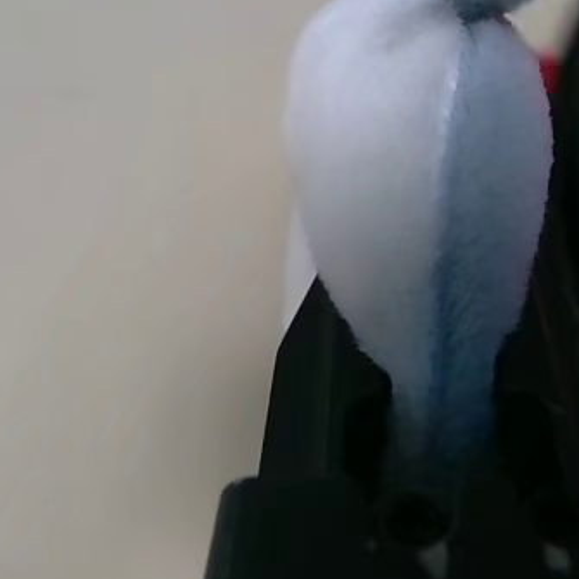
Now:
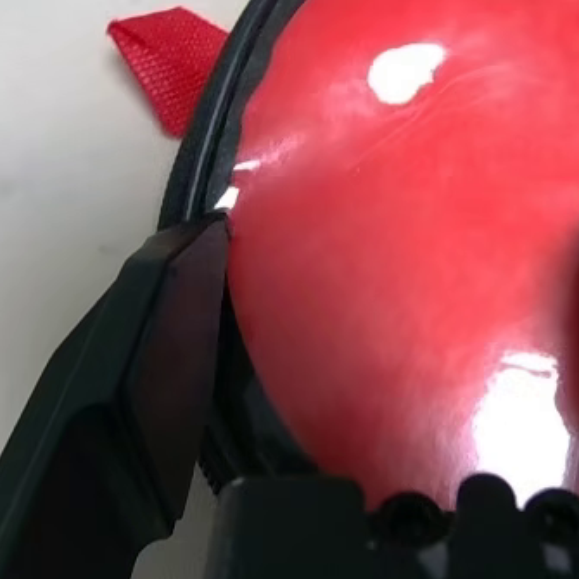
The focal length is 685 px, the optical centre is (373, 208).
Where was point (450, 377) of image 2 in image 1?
out of view
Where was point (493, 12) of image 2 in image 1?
out of view
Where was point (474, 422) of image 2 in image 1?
out of view
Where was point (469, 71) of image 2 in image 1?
out of view
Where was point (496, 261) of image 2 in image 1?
out of view
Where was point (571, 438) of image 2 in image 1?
out of view
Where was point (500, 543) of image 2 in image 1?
on the gripper
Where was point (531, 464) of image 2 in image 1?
out of view
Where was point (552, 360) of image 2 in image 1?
out of view
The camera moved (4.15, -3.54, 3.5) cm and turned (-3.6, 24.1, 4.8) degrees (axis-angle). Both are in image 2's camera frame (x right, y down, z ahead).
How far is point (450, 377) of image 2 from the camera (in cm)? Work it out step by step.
Match in image 1: out of view, so can't triangulate
Depth ≈ 11.9 cm
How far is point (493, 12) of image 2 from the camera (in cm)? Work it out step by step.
Match in image 1: out of view, so can't triangulate
Depth ≈ 14.3 cm
